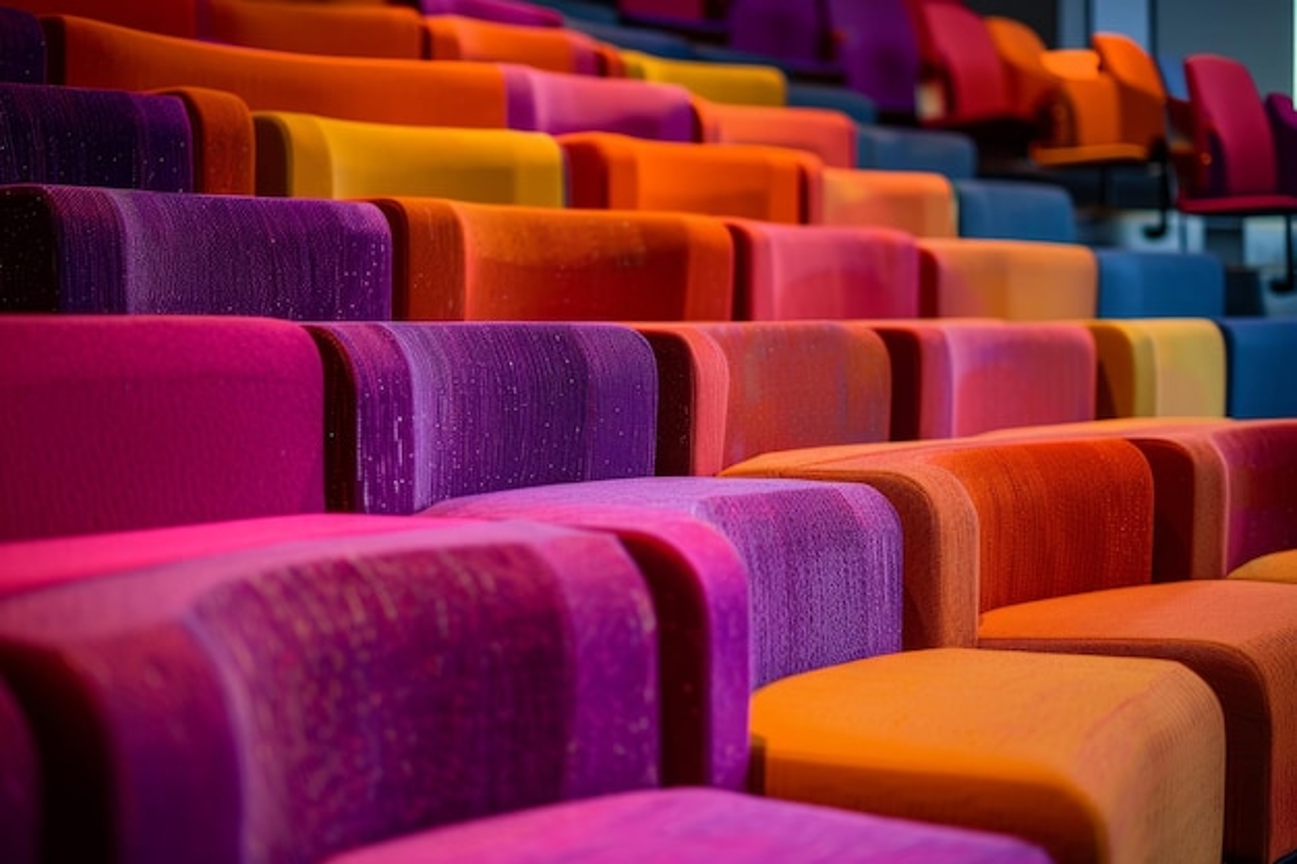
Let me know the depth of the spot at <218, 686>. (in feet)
Approximately 9.7ft.
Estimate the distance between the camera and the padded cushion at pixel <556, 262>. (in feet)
Approximately 15.0ft.
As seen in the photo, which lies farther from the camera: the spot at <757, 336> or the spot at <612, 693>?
The spot at <757, 336>.
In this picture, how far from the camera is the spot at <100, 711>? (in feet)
Approximately 9.4ft.
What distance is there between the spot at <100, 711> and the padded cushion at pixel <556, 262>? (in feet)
Approximately 6.1ft.
